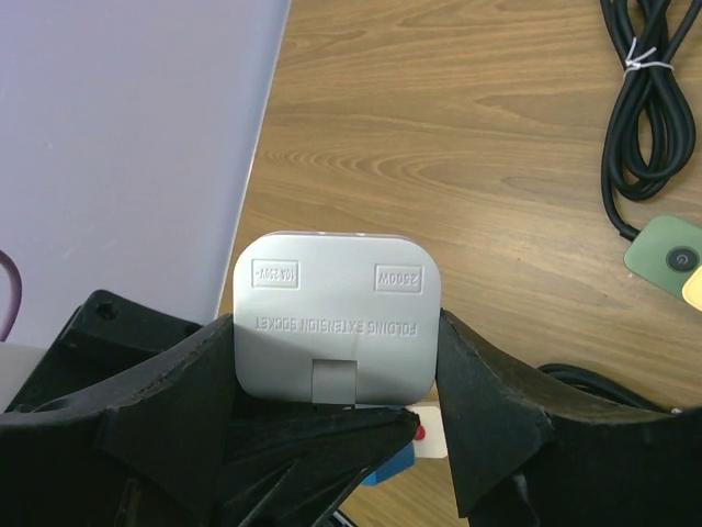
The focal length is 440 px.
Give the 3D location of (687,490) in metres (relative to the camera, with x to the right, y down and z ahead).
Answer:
(0.031, 0.021, 0.040)

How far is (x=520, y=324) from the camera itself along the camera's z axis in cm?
37.6

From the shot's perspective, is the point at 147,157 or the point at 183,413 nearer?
the point at 183,413

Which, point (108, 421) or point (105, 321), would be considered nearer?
point (108, 421)

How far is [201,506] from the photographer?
104mm

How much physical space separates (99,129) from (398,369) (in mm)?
590

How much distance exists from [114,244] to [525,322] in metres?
0.55

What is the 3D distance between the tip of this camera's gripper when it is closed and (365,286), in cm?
2.4

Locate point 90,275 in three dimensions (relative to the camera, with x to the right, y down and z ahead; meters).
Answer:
(-0.368, 0.011, 0.601)

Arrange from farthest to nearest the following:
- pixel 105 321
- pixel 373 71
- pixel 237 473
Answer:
pixel 373 71 → pixel 105 321 → pixel 237 473

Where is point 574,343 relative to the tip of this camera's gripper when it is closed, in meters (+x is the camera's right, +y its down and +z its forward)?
(0.183, 0.042, 0.197)

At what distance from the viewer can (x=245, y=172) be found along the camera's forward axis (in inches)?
28.48

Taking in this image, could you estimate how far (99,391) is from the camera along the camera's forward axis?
8.3cm

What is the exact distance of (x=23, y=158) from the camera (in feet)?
1.69

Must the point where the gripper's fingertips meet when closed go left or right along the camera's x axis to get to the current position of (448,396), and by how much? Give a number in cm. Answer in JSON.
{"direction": "right", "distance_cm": 3.2}

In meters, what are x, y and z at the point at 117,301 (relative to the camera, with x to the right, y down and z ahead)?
(-0.093, 0.014, 0.170)

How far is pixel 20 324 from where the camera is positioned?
559 mm

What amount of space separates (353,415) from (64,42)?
23.60 inches

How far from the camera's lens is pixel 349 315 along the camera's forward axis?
0.430 feet

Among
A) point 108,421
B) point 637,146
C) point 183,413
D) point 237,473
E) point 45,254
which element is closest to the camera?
point 108,421

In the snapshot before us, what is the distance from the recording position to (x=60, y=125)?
1.741 feet

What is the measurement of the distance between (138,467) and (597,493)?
71 mm

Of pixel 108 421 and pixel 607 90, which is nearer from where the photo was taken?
pixel 108 421

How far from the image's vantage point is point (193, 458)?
99 millimetres

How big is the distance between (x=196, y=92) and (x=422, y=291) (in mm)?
621

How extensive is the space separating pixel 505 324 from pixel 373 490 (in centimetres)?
23.3

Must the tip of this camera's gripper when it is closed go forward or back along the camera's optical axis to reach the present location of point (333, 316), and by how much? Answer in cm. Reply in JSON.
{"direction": "back", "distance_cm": 1.8}
